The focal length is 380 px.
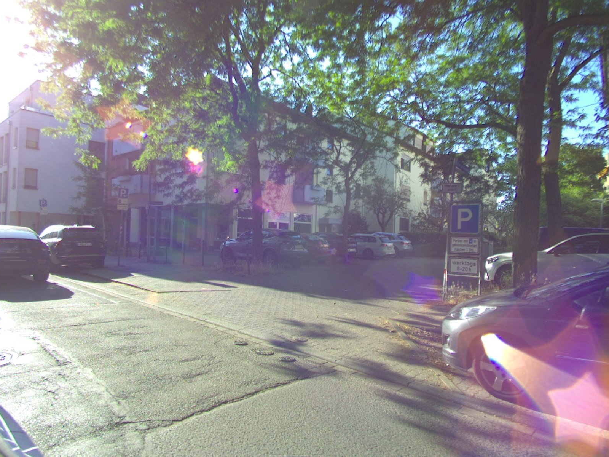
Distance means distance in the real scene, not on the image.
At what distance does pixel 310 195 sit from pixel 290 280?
45.9 ft

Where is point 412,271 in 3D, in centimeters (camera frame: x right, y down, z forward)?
(539, 206, 1896)

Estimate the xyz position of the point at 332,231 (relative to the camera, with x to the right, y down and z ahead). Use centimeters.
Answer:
(237, 22, 3134)

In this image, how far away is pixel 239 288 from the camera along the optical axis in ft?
37.0

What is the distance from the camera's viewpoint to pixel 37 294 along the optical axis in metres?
9.94

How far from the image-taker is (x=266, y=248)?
15.2 m

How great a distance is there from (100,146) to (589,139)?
108ft

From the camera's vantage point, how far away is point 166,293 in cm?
1036

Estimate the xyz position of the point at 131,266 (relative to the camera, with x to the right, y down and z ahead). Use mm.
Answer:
(-8409, 1804, 18366)

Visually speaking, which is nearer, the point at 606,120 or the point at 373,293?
the point at 606,120

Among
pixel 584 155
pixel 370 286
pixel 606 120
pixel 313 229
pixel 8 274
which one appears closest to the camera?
pixel 606 120

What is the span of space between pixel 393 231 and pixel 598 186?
62.9ft

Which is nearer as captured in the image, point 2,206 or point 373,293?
point 373,293

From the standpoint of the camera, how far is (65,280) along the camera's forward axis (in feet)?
45.0

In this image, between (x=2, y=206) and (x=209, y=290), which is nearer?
(x=209, y=290)

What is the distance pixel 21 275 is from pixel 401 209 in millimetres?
26296

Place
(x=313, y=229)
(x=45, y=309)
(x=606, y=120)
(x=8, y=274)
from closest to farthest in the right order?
(x=606, y=120), (x=45, y=309), (x=8, y=274), (x=313, y=229)

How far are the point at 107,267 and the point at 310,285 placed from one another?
37.3ft

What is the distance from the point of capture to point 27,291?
10357mm

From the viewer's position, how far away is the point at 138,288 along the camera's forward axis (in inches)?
442

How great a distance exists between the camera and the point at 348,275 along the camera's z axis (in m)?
16.2

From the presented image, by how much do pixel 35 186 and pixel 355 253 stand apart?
975 inches

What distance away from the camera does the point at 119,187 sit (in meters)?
25.9
